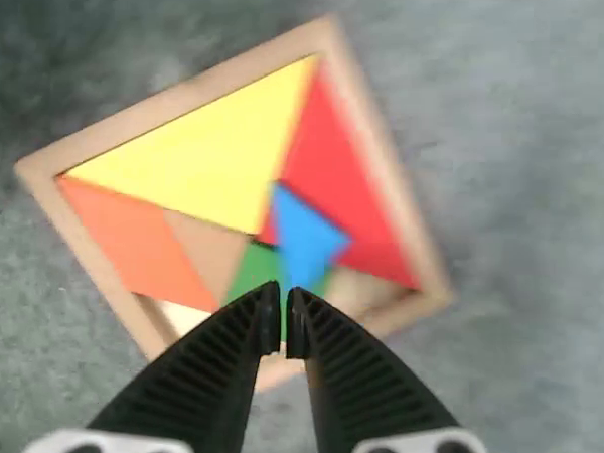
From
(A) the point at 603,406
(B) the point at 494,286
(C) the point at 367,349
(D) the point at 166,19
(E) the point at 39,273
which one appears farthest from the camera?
(A) the point at 603,406

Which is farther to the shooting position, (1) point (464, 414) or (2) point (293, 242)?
(1) point (464, 414)

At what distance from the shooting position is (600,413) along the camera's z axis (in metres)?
0.241

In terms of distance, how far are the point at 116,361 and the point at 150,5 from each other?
14.4cm

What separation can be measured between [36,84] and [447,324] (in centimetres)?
19.5

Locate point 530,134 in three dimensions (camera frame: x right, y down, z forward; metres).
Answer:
(0.095, -0.038, 0.190)

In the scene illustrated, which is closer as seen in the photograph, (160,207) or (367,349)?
(367,349)

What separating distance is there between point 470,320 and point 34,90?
7.99 inches

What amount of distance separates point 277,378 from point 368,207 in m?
0.084

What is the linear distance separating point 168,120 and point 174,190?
2.6 cm

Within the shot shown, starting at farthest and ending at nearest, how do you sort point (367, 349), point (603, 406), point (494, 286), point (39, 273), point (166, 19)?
1. point (603, 406)
2. point (494, 286)
3. point (39, 273)
4. point (166, 19)
5. point (367, 349)

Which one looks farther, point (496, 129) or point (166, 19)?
point (496, 129)

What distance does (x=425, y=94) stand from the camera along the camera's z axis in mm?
180

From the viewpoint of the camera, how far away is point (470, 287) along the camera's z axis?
0.208 meters

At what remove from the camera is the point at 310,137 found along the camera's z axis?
0.171 meters

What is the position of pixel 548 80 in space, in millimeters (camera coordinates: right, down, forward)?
(99, -59, 184)

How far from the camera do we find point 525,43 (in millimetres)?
179

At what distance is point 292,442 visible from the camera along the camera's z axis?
0.223 m

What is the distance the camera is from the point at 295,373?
21.1 centimetres

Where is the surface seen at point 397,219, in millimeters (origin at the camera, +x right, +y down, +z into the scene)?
(39, -3, 186)

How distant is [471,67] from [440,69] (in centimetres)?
1.3

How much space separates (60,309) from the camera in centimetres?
18.9

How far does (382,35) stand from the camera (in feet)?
0.562
